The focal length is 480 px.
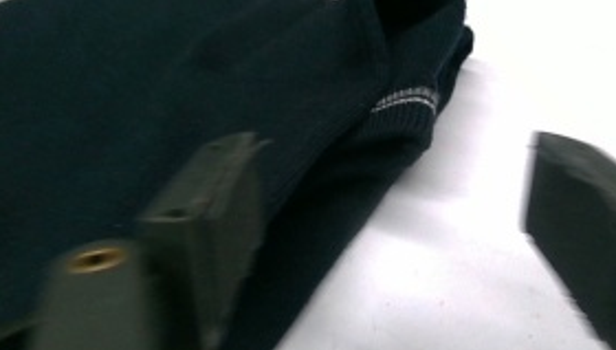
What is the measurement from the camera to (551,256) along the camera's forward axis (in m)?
0.09

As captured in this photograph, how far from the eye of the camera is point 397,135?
0.17 m

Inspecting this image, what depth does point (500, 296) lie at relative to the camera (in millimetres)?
142

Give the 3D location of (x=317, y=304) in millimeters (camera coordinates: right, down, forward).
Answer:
(3, 39, 147)

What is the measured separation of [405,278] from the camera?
0.15 metres

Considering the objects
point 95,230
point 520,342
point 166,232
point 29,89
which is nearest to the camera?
point 166,232

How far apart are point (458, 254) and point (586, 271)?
80mm

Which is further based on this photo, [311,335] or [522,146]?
[522,146]

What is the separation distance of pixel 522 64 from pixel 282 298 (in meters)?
0.17

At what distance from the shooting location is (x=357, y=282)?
15.1 cm

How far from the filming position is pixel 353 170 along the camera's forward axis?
17.1 cm

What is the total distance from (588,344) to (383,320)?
0.189 feet

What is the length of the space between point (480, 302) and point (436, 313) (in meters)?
0.01

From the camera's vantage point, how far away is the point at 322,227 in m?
0.16

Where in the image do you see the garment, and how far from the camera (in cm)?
[111,78], 23.4 cm

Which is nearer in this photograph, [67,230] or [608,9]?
[67,230]

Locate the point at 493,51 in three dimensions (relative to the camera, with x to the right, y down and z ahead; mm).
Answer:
(99, -65, 243)

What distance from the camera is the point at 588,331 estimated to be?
5.13 inches
